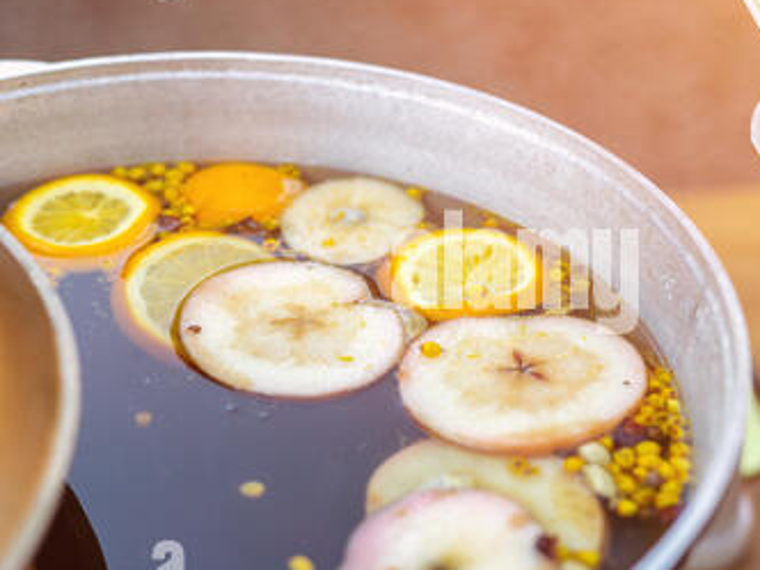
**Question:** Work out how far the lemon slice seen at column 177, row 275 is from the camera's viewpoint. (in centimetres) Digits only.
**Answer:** 54.9

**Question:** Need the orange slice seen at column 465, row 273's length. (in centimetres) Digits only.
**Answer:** 5.1

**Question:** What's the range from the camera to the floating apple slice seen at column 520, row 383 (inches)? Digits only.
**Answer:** 20.0

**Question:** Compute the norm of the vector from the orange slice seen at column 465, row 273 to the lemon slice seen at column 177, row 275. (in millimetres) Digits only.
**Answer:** 99

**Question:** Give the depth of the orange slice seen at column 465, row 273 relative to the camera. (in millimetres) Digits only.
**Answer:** 551

